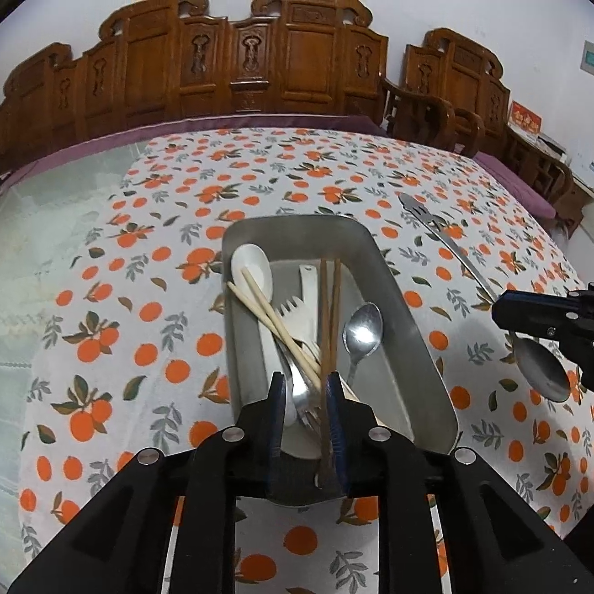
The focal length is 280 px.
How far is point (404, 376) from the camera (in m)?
0.20
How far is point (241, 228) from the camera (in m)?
0.22
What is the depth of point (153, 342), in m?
0.20
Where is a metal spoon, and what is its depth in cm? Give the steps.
Pixel: (361, 332)
Opposite edges: (342, 331), (372, 352)
Apparent size = √((372 − 342)² + (352 − 331)²) = 37 px
True size ≈ 2.9 cm
Depth = focal length × true size / apparent size = 280 × 2.9 / 37 = 21.9 cm
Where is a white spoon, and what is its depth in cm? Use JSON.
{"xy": [250, 256], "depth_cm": 23.4}
